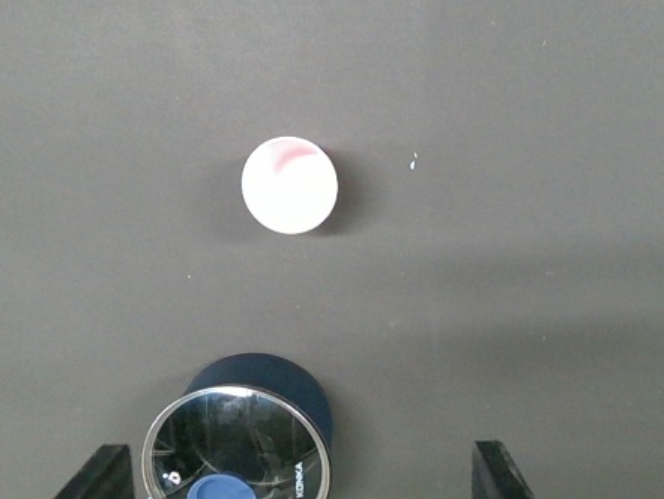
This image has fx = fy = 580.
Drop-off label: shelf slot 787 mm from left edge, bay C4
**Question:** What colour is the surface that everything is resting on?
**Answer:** Grey

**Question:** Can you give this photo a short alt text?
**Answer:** Round objects on a plain surface, seen from a gripper camera

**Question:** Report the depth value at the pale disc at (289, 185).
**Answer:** 47.8 centimeters

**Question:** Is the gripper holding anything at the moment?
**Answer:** No, nothing is gripped between its open jaws.

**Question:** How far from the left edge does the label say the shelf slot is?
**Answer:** 787 mm

